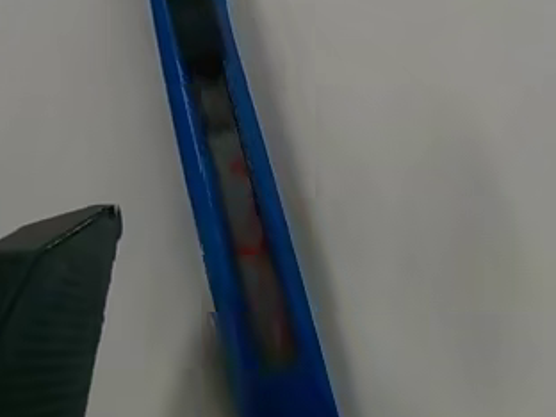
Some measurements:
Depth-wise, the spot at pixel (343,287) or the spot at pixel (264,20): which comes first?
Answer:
spot at pixel (343,287)
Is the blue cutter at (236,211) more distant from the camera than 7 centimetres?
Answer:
yes
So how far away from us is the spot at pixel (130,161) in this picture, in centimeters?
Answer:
13.5
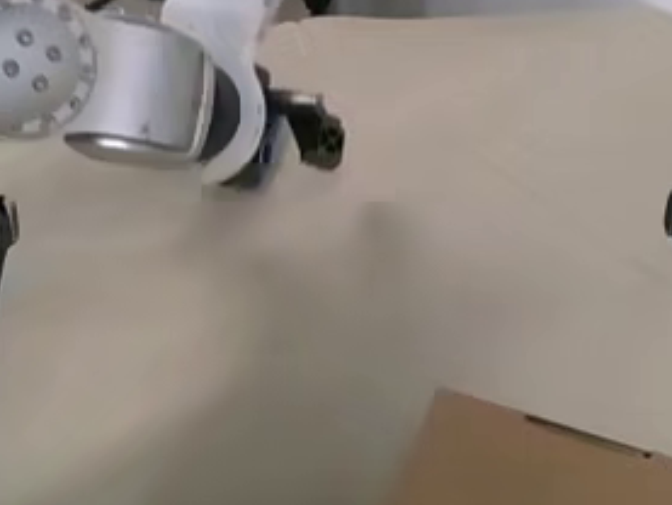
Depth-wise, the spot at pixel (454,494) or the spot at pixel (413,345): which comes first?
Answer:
spot at pixel (454,494)
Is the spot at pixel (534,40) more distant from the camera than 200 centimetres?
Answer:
no
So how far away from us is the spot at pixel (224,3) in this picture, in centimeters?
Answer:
44.4
